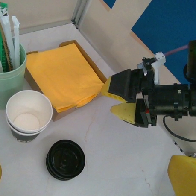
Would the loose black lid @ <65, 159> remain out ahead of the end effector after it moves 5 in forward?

yes

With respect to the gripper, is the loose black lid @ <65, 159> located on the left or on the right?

Left, I think.

